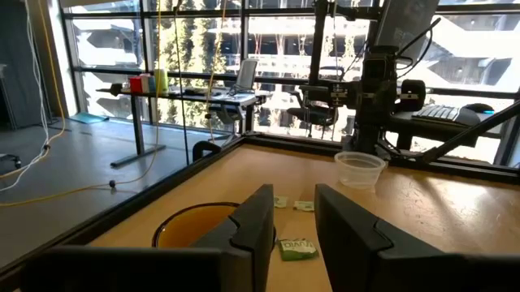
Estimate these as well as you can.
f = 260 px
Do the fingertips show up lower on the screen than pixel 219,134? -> yes
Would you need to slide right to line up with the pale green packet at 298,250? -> yes
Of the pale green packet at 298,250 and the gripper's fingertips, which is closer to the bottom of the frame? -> the pale green packet at 298,250
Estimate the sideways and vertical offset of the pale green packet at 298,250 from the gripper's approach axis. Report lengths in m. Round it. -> 0.04 right and 0.20 down
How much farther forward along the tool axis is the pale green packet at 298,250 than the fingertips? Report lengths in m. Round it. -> 0.19
